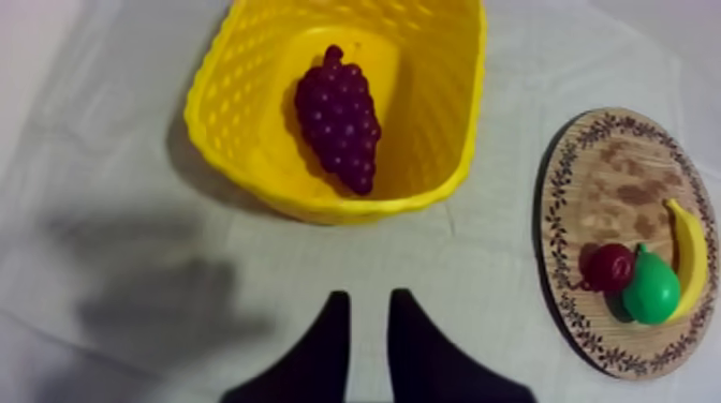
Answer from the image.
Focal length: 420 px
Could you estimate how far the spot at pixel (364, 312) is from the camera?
0.341 m
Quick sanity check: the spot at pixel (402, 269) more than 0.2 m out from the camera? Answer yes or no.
yes
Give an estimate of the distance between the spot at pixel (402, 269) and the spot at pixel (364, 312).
0.050 m
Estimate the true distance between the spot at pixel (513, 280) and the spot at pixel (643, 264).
0.143 m
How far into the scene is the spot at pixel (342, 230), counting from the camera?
0.359 m
